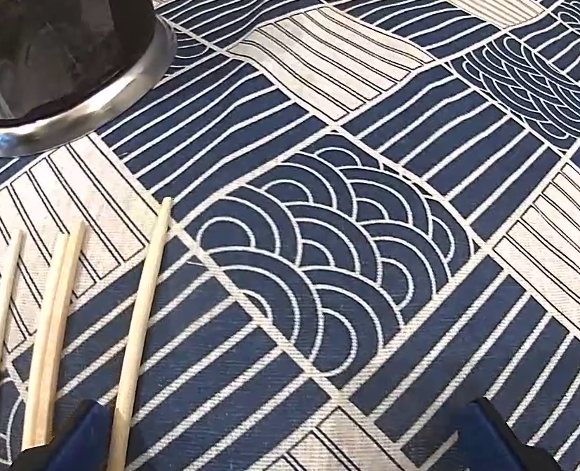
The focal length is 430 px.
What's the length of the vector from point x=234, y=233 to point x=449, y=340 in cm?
7.5
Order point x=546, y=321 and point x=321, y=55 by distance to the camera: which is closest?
point x=546, y=321
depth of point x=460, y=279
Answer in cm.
13.1
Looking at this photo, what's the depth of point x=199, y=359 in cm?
11.7
